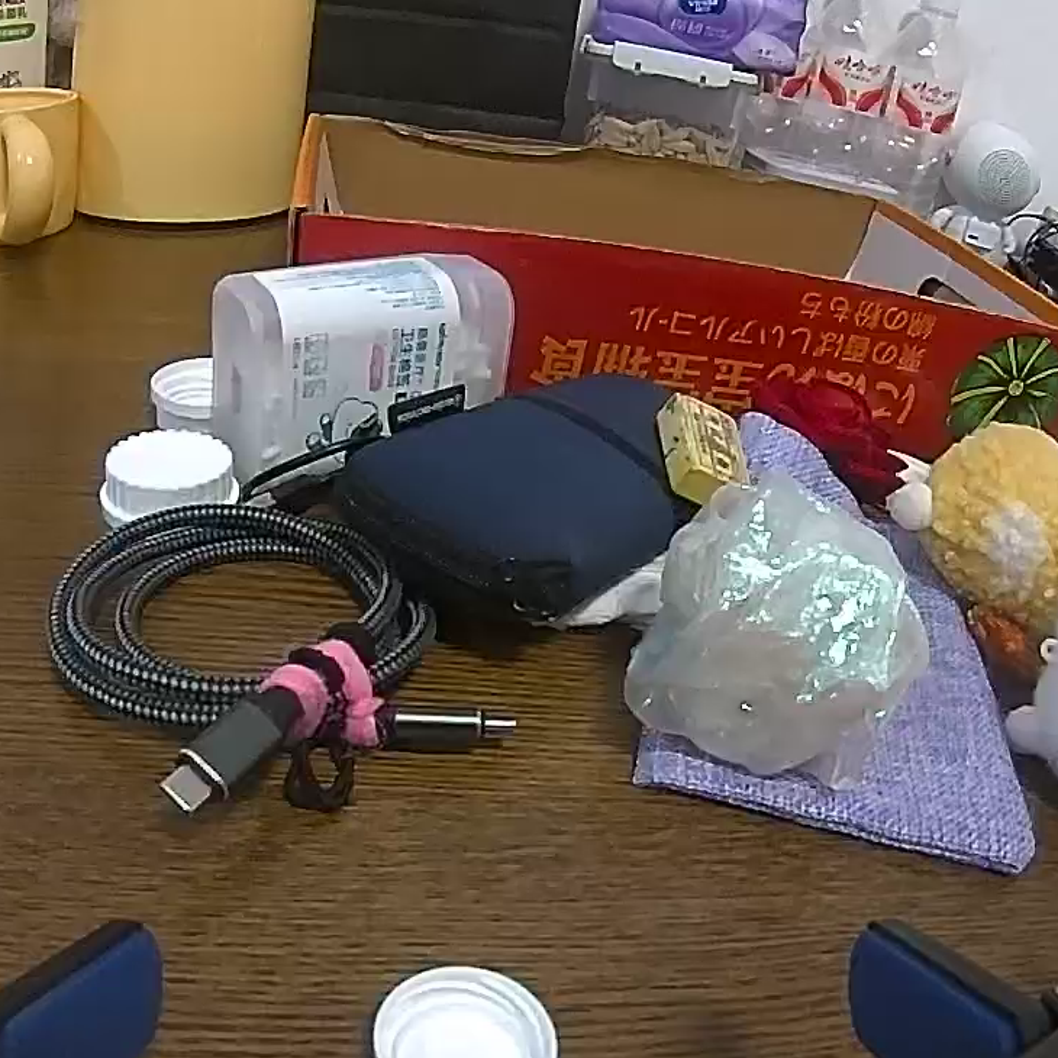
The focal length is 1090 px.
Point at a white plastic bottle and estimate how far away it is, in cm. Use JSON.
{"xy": [357, 341], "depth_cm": 29.7}
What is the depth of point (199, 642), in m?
0.259
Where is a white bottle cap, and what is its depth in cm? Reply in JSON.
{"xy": [465, 1051], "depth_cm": 17.3}
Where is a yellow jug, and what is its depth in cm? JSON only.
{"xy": [197, 7], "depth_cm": 48.3}
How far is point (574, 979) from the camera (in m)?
0.196
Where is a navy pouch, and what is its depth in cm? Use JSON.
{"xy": [516, 500], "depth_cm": 26.2}
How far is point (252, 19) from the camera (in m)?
0.504
